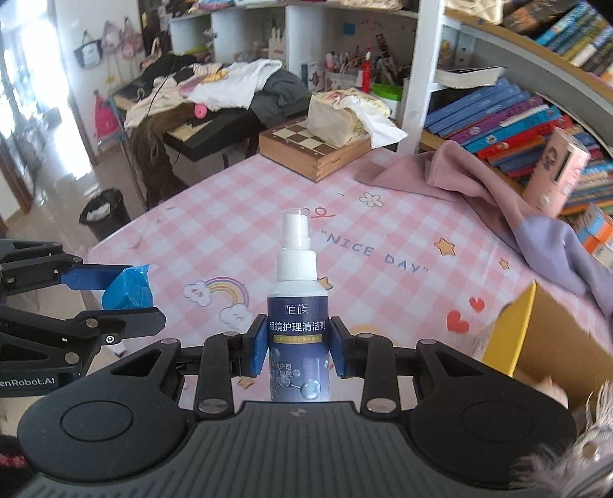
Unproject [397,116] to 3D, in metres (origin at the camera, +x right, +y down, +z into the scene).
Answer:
(0.234, -0.323, 0.583)

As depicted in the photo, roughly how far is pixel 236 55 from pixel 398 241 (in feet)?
3.277

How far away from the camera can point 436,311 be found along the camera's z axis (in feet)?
1.035

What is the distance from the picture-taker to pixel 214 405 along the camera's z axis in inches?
2.23

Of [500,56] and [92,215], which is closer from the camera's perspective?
[500,56]

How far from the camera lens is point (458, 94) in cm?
47.0

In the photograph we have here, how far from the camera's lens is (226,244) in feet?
1.259

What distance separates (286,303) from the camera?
0.400ft

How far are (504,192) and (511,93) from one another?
223 millimetres

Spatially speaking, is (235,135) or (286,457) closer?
(286,457)

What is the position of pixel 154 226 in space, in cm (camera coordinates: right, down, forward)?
(-22.3, -4.6, 40.8)

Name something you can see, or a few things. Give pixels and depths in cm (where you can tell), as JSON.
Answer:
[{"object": "spray bottle", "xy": [298, 330], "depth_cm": 12.0}, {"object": "box", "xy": [552, 337]}, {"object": "black bin", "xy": [105, 215], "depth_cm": 113.8}]

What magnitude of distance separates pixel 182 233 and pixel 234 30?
0.940m

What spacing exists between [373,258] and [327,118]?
0.799 ft

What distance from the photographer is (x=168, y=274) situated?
0.349m

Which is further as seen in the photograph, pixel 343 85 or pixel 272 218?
pixel 343 85

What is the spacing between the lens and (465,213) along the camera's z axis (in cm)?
43.5

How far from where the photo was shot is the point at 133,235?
1.296ft
